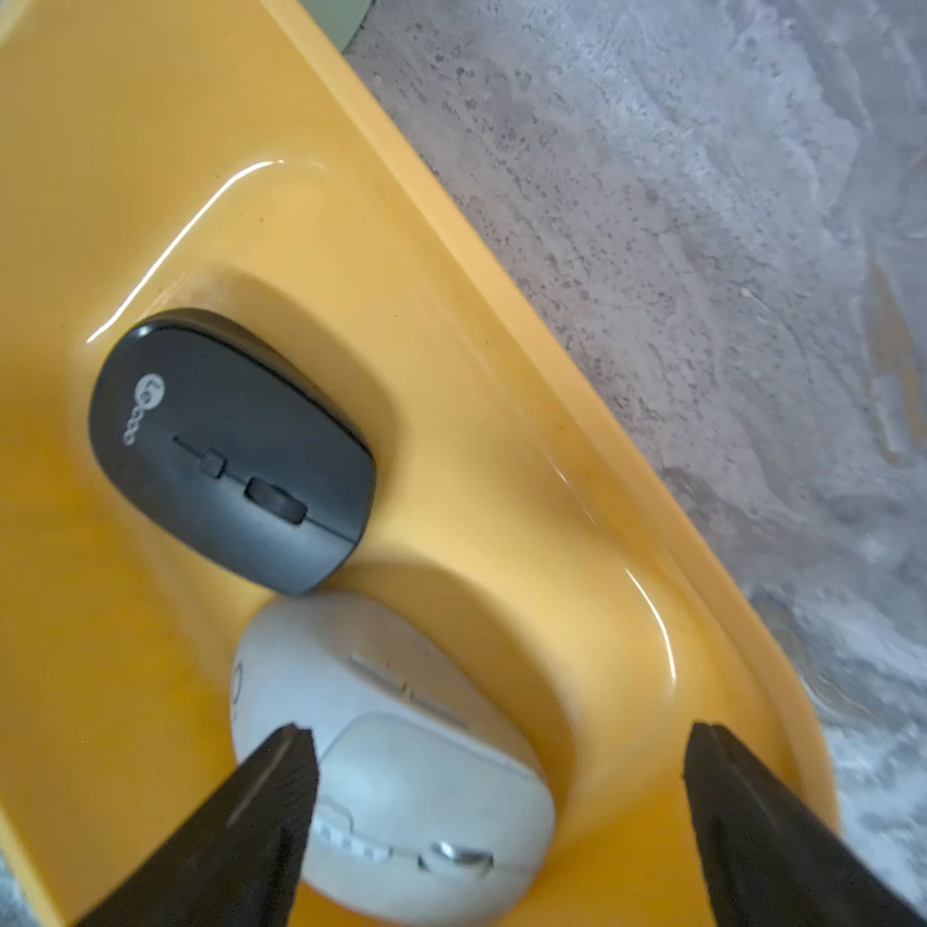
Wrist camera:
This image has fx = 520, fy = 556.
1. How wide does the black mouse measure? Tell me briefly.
roughly 0.057 m
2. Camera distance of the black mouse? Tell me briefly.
About 0.144 m.
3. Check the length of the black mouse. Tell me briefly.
Roughly 0.086 m.
